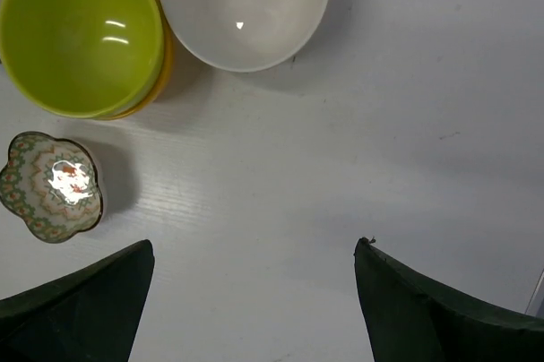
Does the patterned bowl seen at x=47, y=183 lie within pixel columns 0 to width / 2?
Answer:
yes
Imagine wiping the image blank with a sideways stroke beginning at the right border. Does the green bowl seen at x=82, y=53 vanish ahead of the centre point?
Answer:
no
Is the right half of the image free of the patterned bowl seen at x=47, y=183?
Answer:
yes
